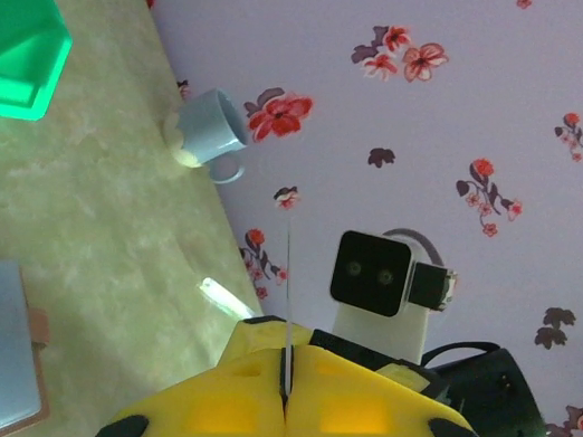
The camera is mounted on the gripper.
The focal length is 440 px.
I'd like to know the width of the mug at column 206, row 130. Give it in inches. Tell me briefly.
My estimate is 4.4 in.
